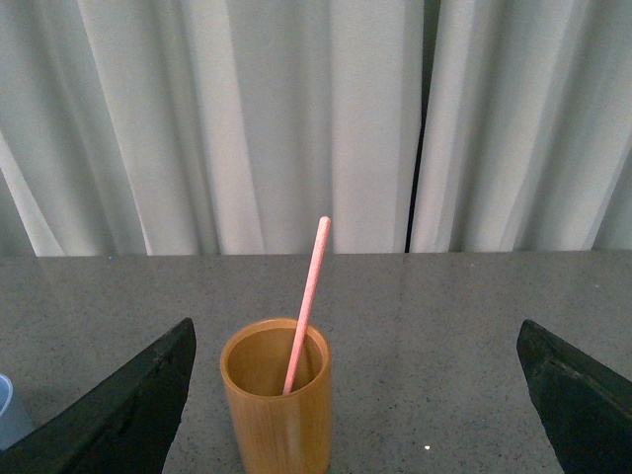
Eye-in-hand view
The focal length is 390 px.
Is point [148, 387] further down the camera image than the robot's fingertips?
Yes.

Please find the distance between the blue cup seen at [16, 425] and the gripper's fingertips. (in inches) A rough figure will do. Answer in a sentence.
The gap between the jaw tips and the blue cup seen at [16, 425] is about 13 inches.

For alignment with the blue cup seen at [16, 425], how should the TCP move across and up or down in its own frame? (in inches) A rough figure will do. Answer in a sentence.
The alignment correction needed for the blue cup seen at [16, 425] in the gripper's own frame is 10 inches left and 8 inches down.

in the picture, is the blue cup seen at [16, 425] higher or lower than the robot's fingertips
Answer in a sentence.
In the picture, the blue cup seen at [16, 425] appears lower than the robot's fingertips.

